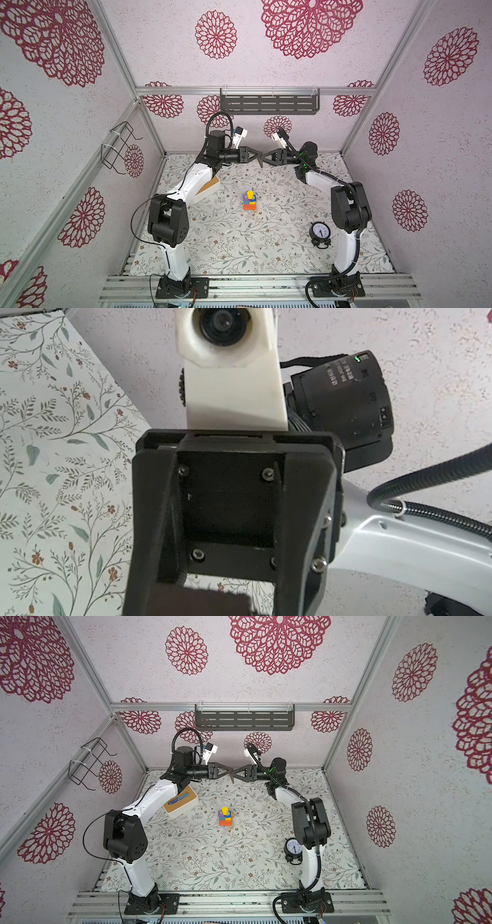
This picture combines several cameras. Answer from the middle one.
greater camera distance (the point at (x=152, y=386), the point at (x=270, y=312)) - The point at (x=152, y=386).
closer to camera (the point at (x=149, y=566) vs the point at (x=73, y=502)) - The point at (x=149, y=566).
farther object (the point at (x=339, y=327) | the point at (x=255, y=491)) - The point at (x=339, y=327).
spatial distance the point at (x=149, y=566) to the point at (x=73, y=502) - 39 cm.
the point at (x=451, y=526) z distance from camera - 34 cm.
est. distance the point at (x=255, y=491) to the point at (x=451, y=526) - 24 cm.
